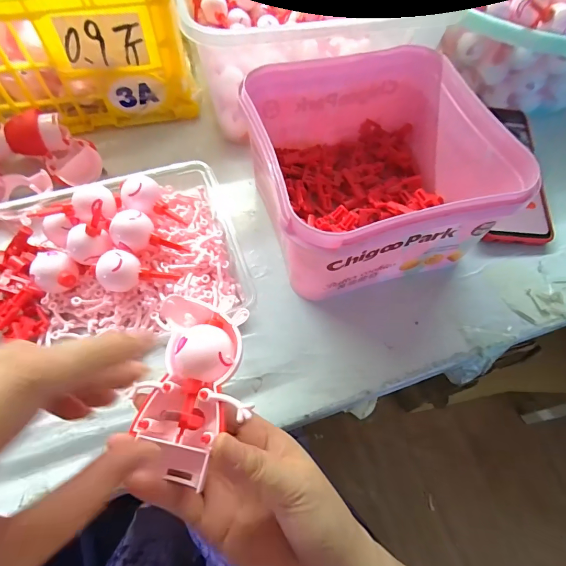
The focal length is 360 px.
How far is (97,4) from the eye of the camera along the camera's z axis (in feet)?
1.102

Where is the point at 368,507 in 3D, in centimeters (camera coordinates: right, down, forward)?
(20.8, 54.9, 89.0)

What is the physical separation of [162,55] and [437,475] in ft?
3.411

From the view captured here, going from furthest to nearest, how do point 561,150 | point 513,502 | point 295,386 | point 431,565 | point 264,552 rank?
1. point 513,502
2. point 431,565
3. point 561,150
4. point 295,386
5. point 264,552

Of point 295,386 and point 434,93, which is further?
point 434,93

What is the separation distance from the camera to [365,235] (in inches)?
9.38

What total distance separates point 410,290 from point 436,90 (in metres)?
0.192

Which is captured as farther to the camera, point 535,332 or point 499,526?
point 499,526

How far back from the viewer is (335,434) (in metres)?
0.946

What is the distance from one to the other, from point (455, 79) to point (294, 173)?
0.541 feet

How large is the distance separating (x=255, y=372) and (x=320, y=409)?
60 millimetres

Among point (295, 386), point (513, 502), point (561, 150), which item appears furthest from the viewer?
point (513, 502)

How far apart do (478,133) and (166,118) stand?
342mm

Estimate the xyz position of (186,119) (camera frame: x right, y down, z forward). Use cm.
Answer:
(-11.9, -20.1, 44.7)

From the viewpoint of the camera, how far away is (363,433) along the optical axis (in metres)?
0.961

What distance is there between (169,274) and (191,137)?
0.221 metres

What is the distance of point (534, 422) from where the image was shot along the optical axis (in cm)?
96.8

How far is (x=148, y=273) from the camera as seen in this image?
0.990 ft

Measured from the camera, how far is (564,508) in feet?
3.045

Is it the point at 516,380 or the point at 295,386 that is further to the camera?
the point at 516,380

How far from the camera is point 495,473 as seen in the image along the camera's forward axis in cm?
109.6

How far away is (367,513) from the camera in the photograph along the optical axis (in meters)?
0.880

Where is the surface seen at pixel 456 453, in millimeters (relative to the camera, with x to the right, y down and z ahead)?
(441, 433, 924)
